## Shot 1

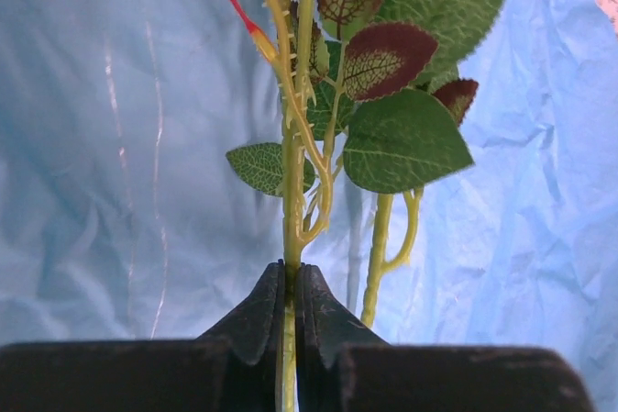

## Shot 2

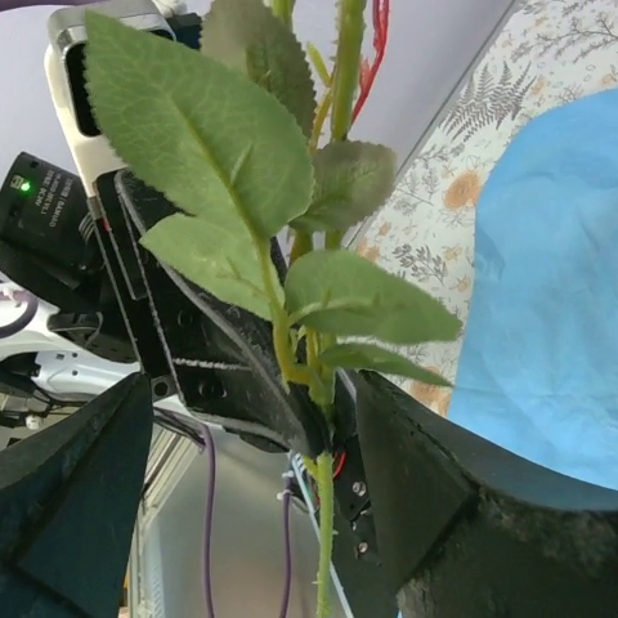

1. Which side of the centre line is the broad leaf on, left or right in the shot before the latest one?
right
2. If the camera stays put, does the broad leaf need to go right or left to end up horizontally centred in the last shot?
right
